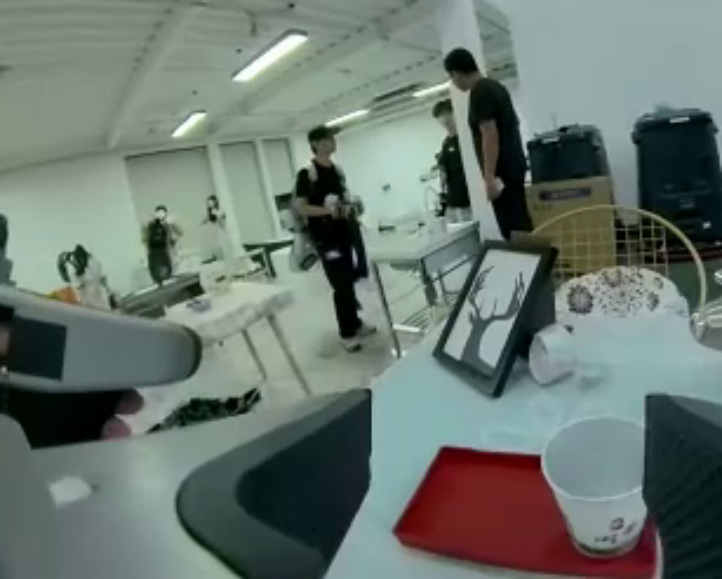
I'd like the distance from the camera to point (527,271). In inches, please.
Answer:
about 16.7 inches
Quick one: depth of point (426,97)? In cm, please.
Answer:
about 467.9 centimetres
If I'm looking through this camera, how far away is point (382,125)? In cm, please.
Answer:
about 539.8 centimetres
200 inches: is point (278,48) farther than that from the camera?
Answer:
no
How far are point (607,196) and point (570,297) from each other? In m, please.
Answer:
about 1.462 metres
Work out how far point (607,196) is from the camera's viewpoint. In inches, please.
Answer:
about 71.1 inches
